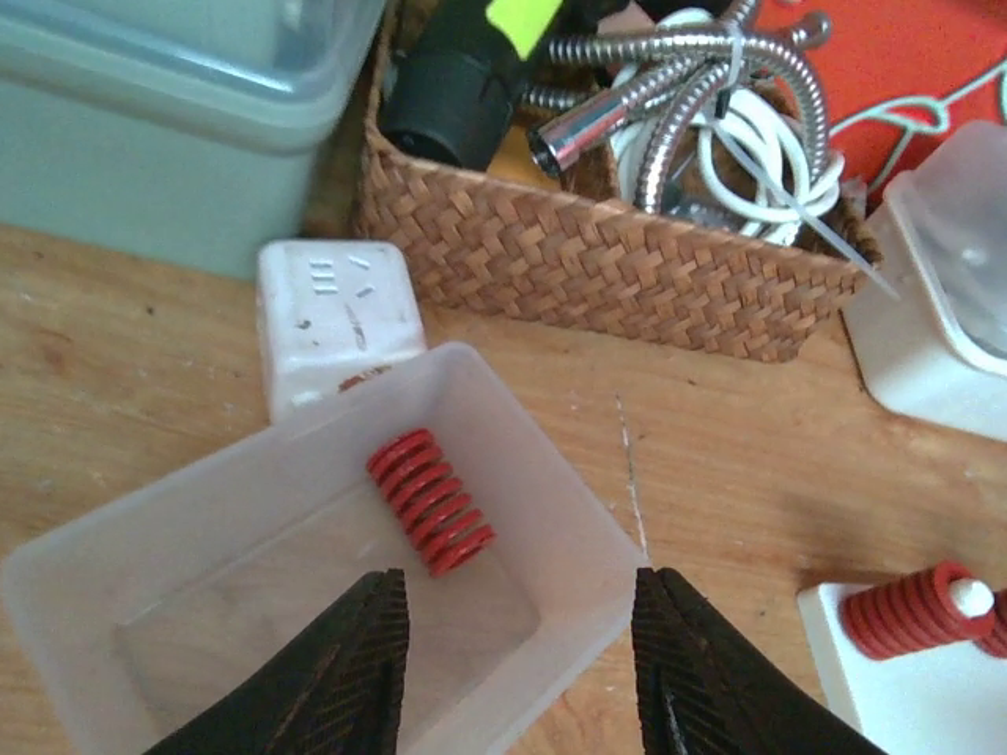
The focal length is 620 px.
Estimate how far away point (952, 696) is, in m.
0.279
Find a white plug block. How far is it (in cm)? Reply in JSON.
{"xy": [339, 315], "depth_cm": 22.3}
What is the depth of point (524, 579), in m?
0.248
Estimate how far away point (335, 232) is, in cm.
30.0
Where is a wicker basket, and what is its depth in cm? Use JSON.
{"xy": [630, 254], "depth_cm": 28.3}
